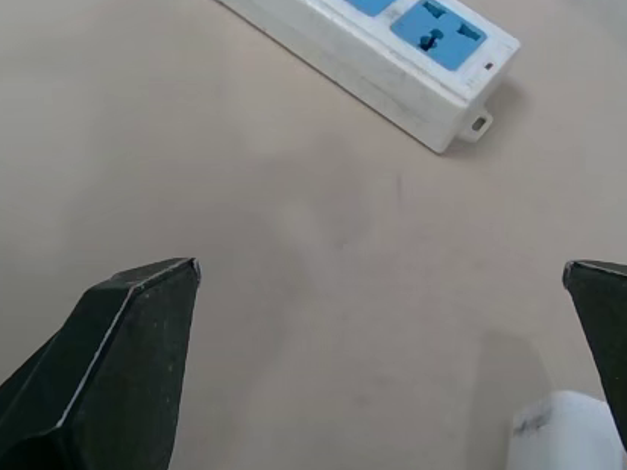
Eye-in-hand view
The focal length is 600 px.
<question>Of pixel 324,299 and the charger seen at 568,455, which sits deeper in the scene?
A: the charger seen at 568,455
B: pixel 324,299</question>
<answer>B</answer>
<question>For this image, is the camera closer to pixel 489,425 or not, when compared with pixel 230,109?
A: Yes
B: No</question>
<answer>A</answer>
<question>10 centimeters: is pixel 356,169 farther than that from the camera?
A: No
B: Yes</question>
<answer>B</answer>
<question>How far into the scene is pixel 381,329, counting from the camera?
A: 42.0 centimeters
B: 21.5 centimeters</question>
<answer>B</answer>
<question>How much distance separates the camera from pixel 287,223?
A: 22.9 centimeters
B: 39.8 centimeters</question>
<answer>A</answer>
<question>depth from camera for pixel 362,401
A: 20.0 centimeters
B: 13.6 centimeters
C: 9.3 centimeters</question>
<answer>A</answer>
